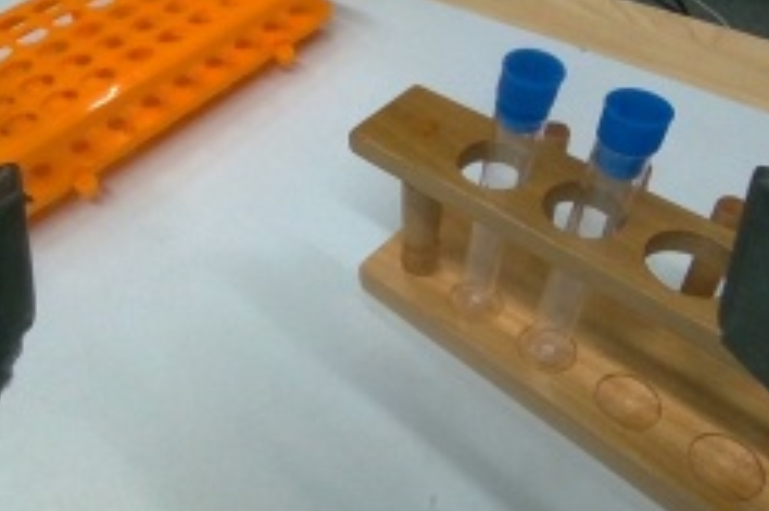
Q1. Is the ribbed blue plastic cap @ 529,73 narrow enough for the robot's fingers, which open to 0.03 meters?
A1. Yes

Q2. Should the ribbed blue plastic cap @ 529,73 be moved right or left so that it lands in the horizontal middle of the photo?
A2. Left

